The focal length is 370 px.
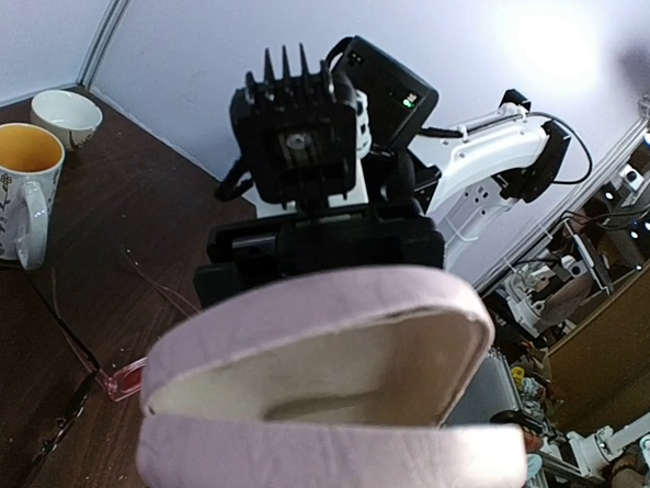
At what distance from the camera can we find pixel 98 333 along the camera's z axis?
321 mm

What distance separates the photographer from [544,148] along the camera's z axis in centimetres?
34.8

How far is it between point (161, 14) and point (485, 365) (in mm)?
1087

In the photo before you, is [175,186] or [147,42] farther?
[147,42]

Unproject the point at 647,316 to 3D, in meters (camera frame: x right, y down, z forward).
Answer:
(2.325, 0.500, 1.926)

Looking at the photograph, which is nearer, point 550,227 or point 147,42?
point 147,42

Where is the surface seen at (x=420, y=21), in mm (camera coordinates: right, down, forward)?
(168, -401, 567)

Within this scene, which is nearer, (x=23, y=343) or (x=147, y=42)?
(x=23, y=343)

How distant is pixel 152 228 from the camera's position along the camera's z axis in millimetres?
483

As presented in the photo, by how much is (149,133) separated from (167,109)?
7.5 centimetres

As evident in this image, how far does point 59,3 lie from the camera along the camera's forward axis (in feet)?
1.418

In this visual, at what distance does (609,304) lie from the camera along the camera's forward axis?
88.40 inches

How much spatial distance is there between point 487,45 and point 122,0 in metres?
0.722

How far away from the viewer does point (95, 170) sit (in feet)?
1.582

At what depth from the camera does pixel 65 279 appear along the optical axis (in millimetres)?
335

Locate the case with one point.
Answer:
(326, 378)

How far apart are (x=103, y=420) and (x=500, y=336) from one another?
4.244 feet

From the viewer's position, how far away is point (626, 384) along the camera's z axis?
1869 millimetres
